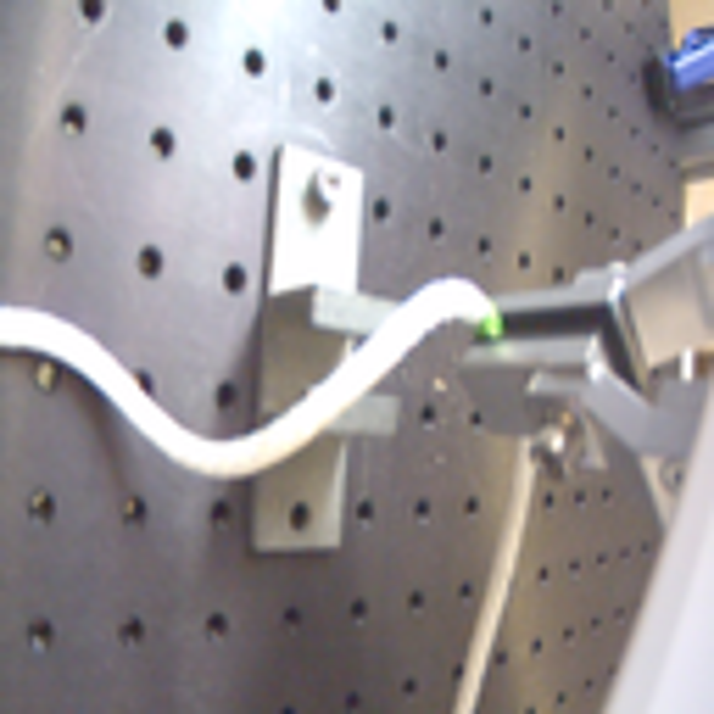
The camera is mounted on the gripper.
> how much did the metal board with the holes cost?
can't tell from a photo
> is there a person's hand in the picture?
no, there's no hand in view.
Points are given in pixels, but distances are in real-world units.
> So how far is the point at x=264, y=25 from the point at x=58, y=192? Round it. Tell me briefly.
About 7 cm apart.
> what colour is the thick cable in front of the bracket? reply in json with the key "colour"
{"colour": "white"}
